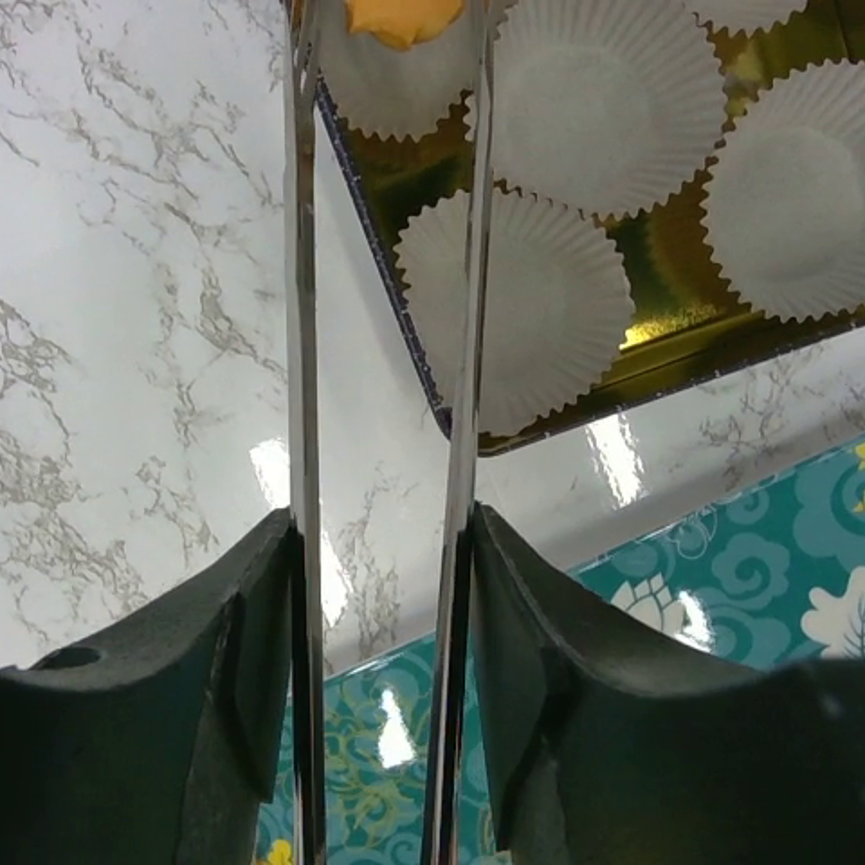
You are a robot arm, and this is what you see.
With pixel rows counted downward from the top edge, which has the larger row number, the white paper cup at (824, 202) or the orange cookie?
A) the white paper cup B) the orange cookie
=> A
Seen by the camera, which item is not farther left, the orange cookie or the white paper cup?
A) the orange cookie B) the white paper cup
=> B
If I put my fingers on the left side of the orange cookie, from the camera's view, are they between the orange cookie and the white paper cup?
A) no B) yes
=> A
